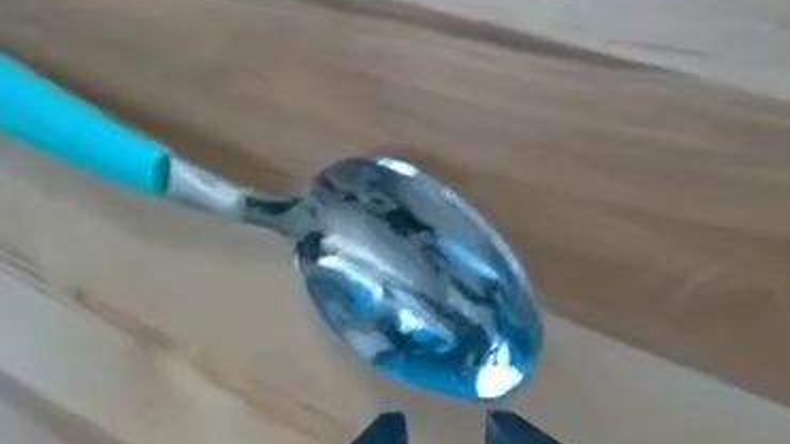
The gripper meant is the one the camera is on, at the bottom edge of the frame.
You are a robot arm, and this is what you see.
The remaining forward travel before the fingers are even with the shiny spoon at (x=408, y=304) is 2.2 cm.
